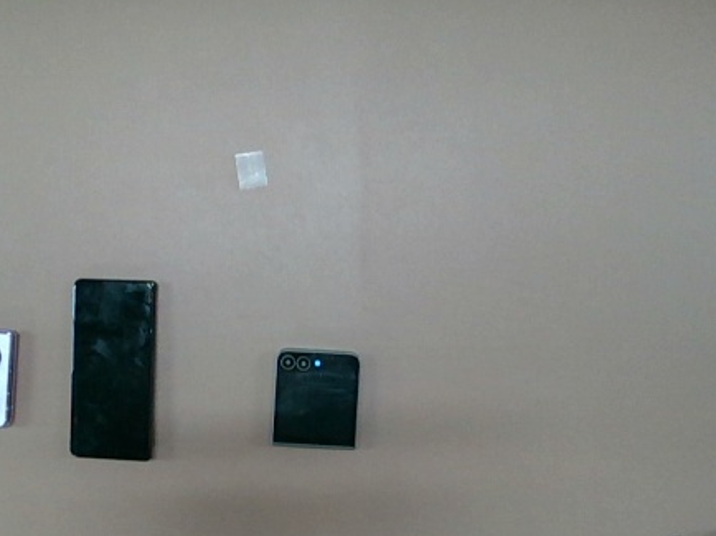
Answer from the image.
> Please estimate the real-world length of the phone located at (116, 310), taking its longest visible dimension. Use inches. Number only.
6.0
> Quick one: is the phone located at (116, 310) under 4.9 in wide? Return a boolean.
true
